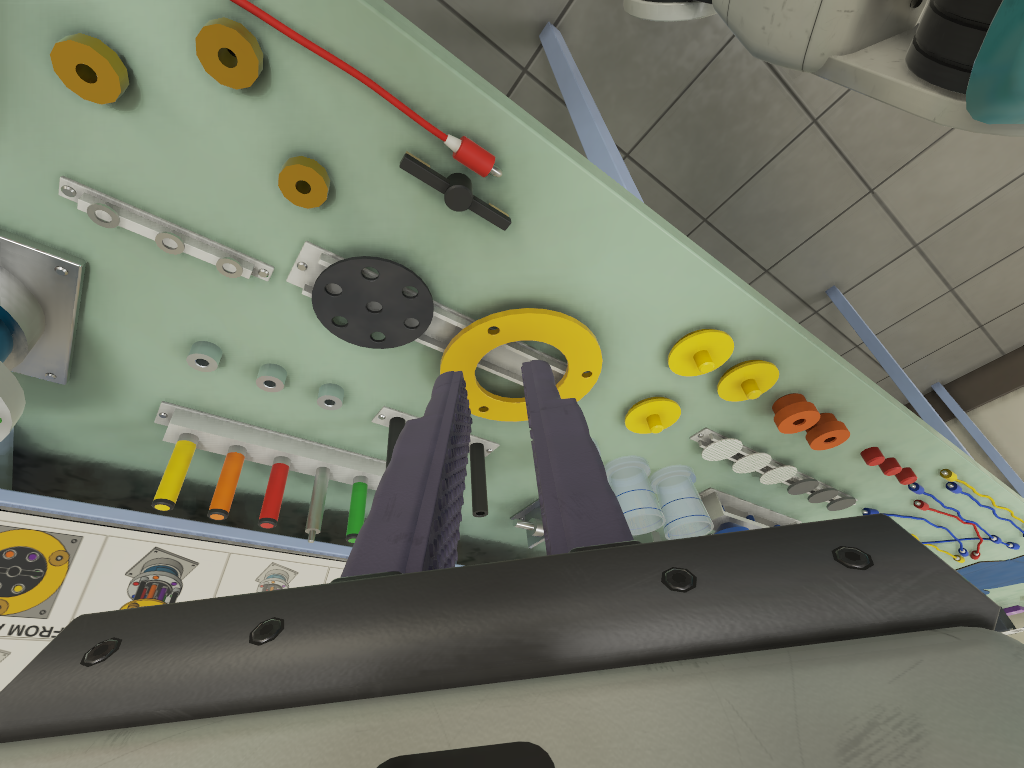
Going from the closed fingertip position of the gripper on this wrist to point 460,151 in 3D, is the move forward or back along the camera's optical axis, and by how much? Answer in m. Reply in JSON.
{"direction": "forward", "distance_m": 0.078}

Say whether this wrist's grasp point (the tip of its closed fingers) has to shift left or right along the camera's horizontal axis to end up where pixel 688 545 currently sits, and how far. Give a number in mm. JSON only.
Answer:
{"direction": "right", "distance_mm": 33}

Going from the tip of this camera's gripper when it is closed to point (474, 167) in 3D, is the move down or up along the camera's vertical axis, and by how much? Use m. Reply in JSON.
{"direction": "up", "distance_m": 0.133}

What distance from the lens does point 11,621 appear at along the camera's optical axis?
40.3 centimetres

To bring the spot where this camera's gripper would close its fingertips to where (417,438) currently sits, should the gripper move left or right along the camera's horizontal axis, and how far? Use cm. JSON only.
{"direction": "left", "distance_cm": 2.1}

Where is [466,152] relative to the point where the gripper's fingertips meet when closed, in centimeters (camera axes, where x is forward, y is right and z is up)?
(7.9, -2.0, 13.8)

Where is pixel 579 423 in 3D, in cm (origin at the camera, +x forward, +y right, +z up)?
(14.2, 1.9, -1.1)

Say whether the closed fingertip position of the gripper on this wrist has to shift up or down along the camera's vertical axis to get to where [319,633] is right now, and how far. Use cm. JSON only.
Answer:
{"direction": "down", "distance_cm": 3.1}

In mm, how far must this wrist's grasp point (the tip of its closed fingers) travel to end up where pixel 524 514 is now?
517

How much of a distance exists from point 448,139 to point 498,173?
3.6 centimetres

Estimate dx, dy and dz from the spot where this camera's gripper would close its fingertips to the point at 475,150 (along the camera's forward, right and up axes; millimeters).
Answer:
(81, -15, 140)

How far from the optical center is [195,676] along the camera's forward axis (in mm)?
64

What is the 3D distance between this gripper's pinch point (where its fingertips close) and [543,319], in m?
0.193

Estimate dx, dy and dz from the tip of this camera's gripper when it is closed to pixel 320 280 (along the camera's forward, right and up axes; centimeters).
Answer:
(13.8, -12.7, 7.6)

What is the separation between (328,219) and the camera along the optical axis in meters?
0.326

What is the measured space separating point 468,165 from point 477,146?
12 millimetres

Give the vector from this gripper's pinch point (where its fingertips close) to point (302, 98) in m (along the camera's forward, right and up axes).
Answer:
(0.062, -0.108, 0.160)

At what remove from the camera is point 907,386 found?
1265 mm

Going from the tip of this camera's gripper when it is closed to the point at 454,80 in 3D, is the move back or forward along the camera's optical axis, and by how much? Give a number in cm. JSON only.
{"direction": "forward", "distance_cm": 6.2}

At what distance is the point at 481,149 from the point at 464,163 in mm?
13
